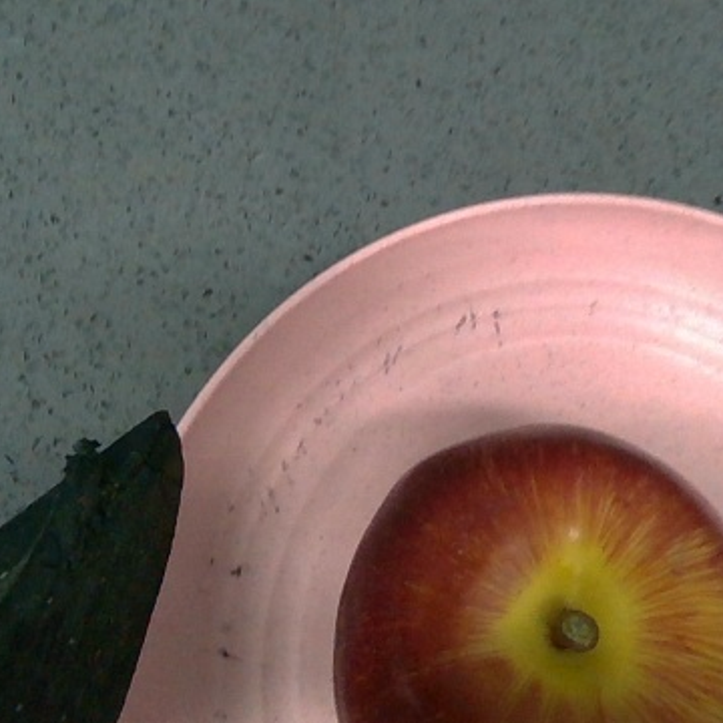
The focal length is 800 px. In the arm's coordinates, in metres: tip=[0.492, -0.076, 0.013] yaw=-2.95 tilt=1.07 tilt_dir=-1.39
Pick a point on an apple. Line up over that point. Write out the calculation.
Apple: pixel (545, 609)
Where the gripper would land: (484, 523)
Error right in the picture ≈ 0.010 m
Error up in the picture ≈ -0.013 m
Picture right, in the arm's axes = (cos(yaw), sin(yaw)) = (cos(-2.95), sin(-2.95)) = (-0.982, -0.190)
Picture up, in the arm's axes = (-sin(yaw), cos(yaw)) = (0.190, -0.982)
Move = error right · picture right + error up · picture up = 0.010 · (-0.982, -0.190) + (-0.013) · (0.190, -0.982) = (-0.012, 0.011) m
Goal = tip + move = (0.492, -0.076) + (-0.012, 0.011) = (0.480, -0.065) m
Length of the move = √((-0.012)² + 0.011²) = 0.016 m
Already lined up (within 0.02 m)? 0.016 < 0.02, so yes
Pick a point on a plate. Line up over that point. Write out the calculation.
Plate: pixel (673, 328)
Where the gripper would land: (484, 523)
Error right in the picture ≈ 0.058 m
Error up in the picture ≈ 0.070 m
Picture right, in the arm's axes = (cos(yaw), sin(yaw)) = (cos(-2.95), sin(-2.95)) = (-0.982, -0.190)
Picture up, in the arm's axes = (-sin(yaw), cos(yaw)) = (0.190, -0.982)
Move = error right · picture right + error up · picture up = 0.058 · (-0.982, -0.190) + 0.070 · (0.190, -0.982) = (-0.044, -0.080) m
Goal = tip + move = (0.492, -0.076) + (-0.044, -0.080) = (0.448, -0.156) m
Length of the move = √((-0.044)² + (-0.080)²) = 0.091 m
Already lined up (within 0.02 m)? 0.091 ≥ 0.02, so no
